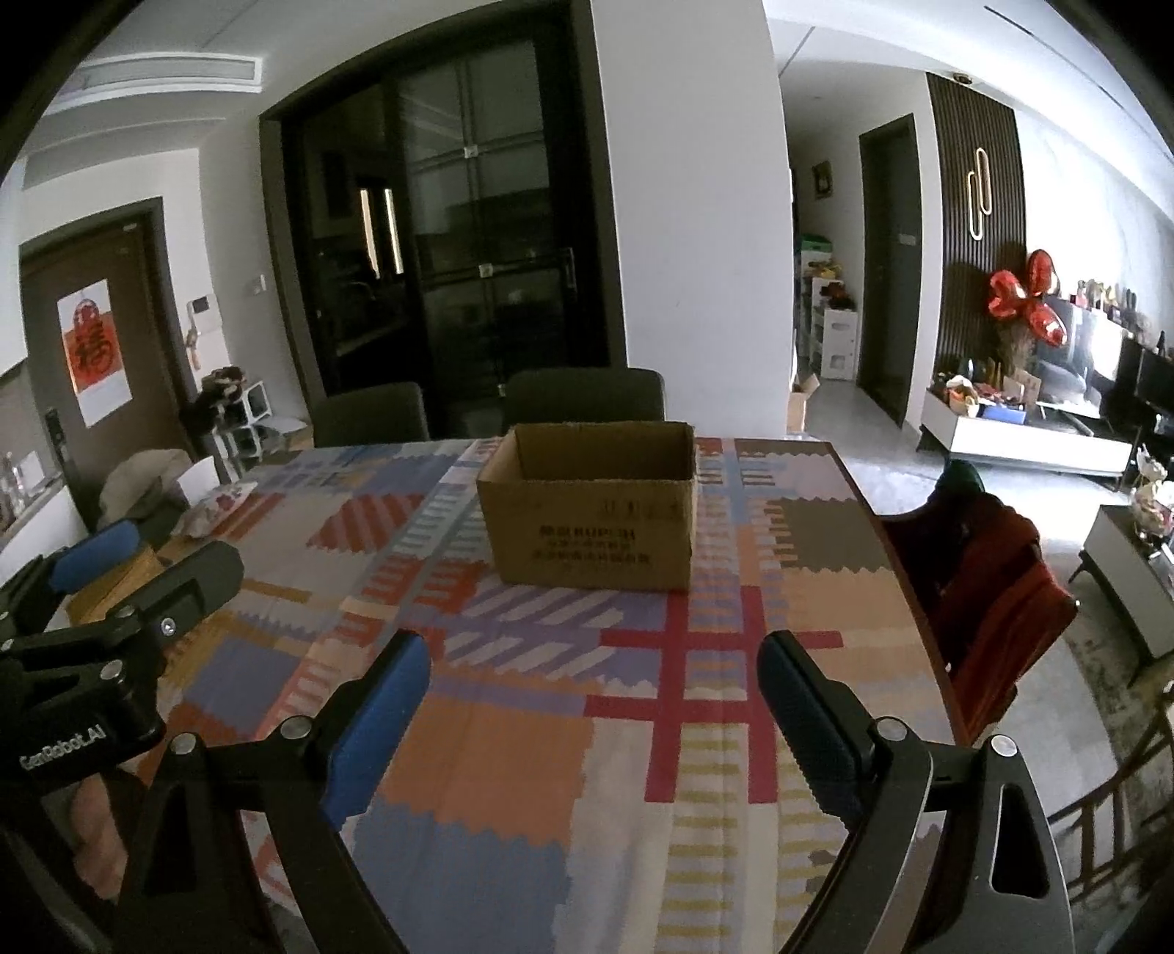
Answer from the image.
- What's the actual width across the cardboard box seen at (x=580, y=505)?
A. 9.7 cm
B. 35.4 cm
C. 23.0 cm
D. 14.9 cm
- C
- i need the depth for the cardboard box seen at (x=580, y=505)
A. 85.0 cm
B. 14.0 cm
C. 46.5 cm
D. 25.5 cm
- C
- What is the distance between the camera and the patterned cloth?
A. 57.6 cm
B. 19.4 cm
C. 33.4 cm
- C
